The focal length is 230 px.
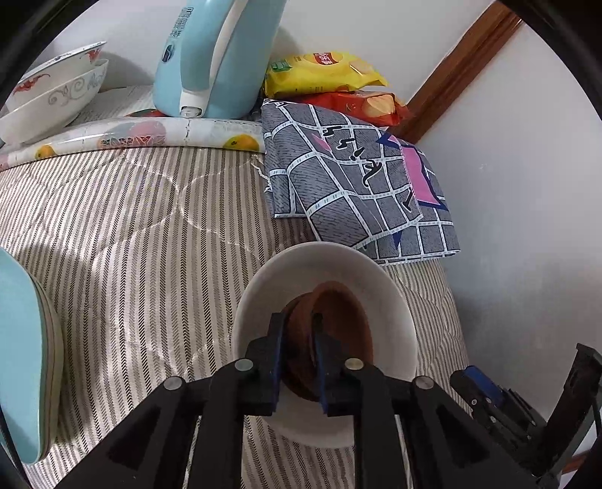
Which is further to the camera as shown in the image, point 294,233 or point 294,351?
point 294,233

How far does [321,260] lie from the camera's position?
0.498 feet

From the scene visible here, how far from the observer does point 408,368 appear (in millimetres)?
133

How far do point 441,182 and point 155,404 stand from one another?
544mm

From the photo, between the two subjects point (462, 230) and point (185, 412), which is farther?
point (462, 230)

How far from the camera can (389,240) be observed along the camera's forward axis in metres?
0.253

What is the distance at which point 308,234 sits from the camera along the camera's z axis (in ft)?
0.726

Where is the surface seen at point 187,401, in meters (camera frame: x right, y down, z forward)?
(-0.036, 0.046, 0.060)

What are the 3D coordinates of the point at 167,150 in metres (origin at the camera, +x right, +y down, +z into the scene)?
(-0.137, -0.118, 0.196)

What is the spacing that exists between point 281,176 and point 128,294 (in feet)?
0.530

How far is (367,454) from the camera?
0.039m

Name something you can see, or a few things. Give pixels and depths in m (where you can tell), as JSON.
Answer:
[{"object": "brown bowl", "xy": [339, 331], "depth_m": 0.142}, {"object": "fruit-print mat", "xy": [132, 135], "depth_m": 0.162}, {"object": "striped quilted cover", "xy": [143, 233], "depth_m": 0.155}, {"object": "folded grey checked cloth", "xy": [358, 181], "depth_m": 0.226}, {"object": "white bowl", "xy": [324, 263], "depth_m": 0.154}, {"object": "blue electric kettle", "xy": [218, 56]}]

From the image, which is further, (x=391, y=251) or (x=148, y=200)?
(x=391, y=251)

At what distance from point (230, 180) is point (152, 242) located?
98mm

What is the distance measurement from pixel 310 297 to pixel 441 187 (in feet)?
1.490

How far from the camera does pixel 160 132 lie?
174 mm

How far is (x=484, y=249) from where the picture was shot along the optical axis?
0.330 m

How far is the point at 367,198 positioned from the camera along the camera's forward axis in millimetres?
223
